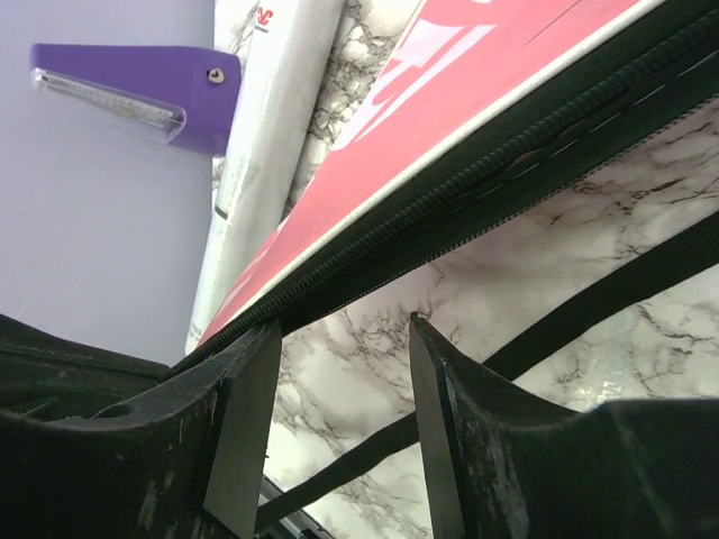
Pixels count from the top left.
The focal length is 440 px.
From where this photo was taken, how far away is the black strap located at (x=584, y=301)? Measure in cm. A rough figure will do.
approximately 22 centimeters
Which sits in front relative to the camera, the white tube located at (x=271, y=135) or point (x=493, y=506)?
point (x=493, y=506)
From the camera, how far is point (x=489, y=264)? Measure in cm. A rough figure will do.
approximately 27 centimeters
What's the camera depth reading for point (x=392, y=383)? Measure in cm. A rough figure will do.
approximately 33 centimeters
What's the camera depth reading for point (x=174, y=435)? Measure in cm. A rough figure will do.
approximately 7 centimeters
